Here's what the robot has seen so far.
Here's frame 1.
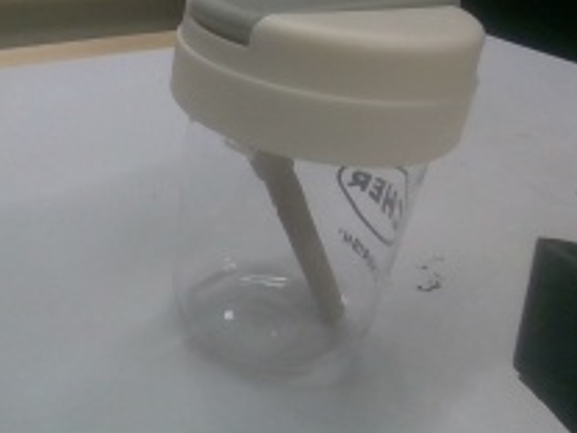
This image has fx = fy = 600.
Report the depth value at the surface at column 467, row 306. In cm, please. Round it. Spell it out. twenty-six centimetres
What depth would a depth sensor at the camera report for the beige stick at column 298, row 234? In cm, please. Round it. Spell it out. sixteen centimetres
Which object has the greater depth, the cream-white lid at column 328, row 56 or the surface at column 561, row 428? the surface at column 561, row 428
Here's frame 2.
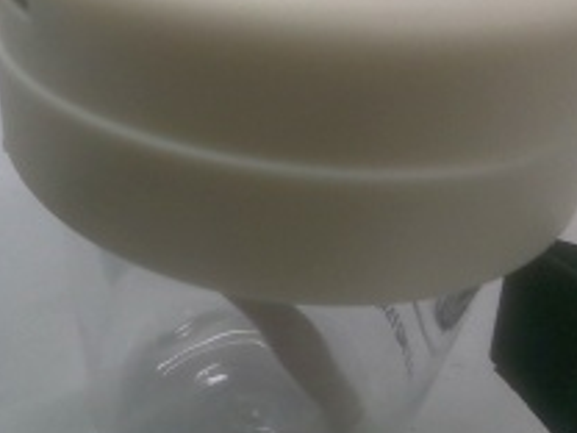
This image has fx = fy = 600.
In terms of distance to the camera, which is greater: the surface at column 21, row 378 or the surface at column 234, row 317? the surface at column 234, row 317
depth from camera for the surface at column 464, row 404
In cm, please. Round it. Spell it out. sixteen centimetres
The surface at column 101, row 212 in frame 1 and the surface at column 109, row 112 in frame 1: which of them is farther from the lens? the surface at column 109, row 112 in frame 1
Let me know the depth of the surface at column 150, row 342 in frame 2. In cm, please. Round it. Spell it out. sixteen centimetres
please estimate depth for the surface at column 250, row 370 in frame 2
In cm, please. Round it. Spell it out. sixteen centimetres
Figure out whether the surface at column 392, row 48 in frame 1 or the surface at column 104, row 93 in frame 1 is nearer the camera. the surface at column 392, row 48 in frame 1
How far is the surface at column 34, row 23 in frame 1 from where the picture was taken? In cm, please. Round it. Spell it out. one hundred fifty centimetres
